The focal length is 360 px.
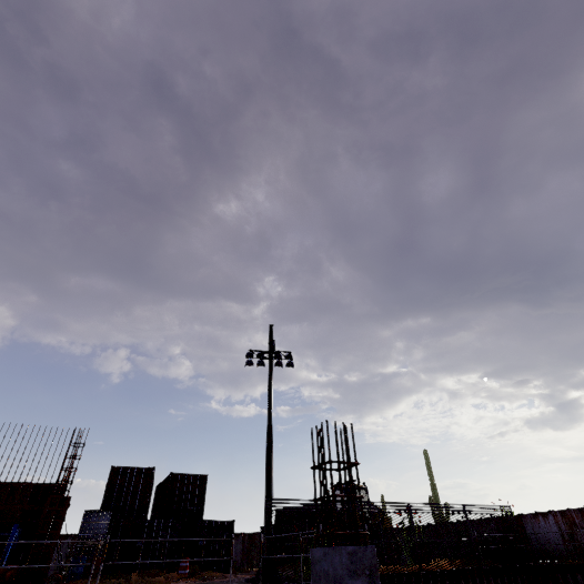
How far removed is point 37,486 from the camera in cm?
1567

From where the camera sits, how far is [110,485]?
21197 millimetres

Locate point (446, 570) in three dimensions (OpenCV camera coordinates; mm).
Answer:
(7418, 13213, 17783)

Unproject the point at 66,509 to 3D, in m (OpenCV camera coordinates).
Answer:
(-9.35, 8.95, 15.51)

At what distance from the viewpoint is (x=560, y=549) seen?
20730 mm

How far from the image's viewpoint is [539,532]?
2180cm

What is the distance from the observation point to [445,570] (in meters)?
17.8

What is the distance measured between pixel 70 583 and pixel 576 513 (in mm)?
25027

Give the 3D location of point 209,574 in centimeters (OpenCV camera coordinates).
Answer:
(-414, 1417, 1896)

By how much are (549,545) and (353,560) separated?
24.6m

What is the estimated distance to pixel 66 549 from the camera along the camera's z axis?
80.0 feet

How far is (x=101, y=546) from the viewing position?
17.8 meters

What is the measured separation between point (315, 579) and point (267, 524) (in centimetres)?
1271

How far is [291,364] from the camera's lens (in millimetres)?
20368

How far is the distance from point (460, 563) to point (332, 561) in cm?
2107

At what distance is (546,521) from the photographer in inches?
850
